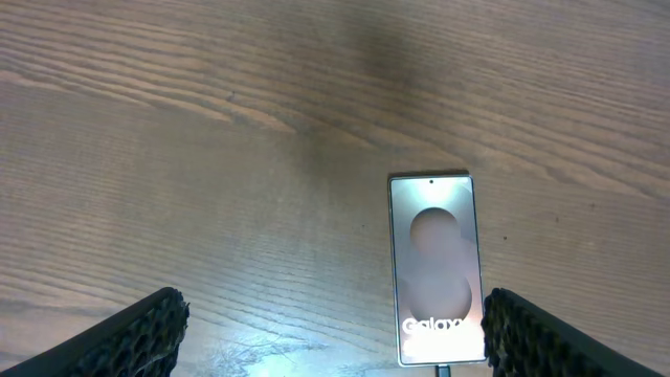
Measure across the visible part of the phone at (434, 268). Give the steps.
Actual span ≈ 7.7 cm
Edge pixels: (392, 271), (479, 266)
Apparent span = √((479 − 392)² + (271 − 266)²) = 87 px
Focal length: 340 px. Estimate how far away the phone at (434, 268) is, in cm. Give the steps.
Distance = focal length × actual span / apparent span = 340 × 7.7 / 87 = 30.1 cm
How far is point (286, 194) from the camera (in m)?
0.310
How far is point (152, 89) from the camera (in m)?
0.318
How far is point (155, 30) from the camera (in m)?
0.326
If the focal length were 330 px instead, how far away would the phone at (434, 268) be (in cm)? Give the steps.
Distance = focal length × actual span / apparent span = 330 × 7.7 / 87 = 29.2 cm
